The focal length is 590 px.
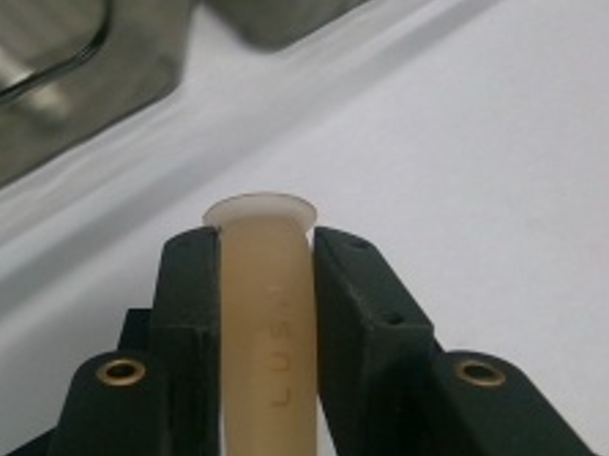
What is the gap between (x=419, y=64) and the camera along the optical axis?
0.22m

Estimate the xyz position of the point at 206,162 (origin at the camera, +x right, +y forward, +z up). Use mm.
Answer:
(-29, 171, 19)

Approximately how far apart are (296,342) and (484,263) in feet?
0.34

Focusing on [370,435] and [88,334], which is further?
[88,334]

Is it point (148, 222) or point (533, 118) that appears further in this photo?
point (533, 118)

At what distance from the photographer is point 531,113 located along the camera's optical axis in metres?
0.22

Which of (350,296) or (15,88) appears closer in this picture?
(350,296)

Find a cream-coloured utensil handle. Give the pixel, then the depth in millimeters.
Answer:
[266,323], 91 millimeters

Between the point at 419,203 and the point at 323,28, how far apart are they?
0.07 meters

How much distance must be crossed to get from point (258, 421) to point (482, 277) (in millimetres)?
107

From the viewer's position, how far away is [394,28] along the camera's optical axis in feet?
0.74

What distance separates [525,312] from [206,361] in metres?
0.12

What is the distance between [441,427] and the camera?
0.216ft

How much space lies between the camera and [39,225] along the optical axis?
0.15 meters

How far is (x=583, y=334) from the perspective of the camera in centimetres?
17.6

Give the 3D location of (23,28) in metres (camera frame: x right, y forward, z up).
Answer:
(-0.089, 0.177, 0.063)

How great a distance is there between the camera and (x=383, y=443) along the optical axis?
76 mm

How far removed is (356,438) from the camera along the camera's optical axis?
3.01 inches
